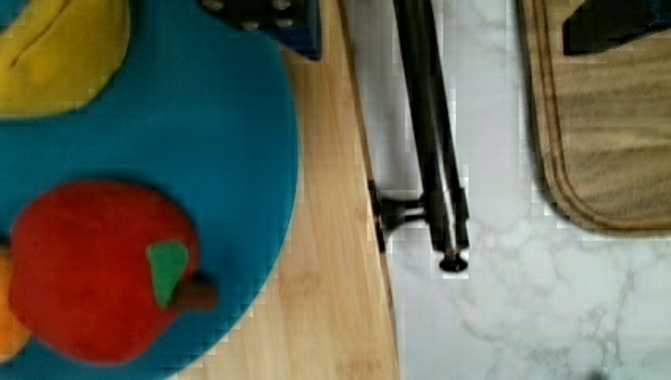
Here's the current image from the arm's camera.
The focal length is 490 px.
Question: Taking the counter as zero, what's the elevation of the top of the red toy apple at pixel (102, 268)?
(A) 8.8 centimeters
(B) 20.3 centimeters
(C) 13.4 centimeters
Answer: (B) 20.3 centimeters

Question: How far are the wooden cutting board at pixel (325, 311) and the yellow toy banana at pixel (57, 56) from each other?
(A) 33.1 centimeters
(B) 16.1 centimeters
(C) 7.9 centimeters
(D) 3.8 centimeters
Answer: (B) 16.1 centimeters

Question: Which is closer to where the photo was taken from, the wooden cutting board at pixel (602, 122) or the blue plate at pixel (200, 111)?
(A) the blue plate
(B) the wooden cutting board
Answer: (A) the blue plate

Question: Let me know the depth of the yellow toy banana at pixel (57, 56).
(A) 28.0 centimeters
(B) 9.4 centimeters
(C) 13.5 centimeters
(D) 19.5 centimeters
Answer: (D) 19.5 centimeters

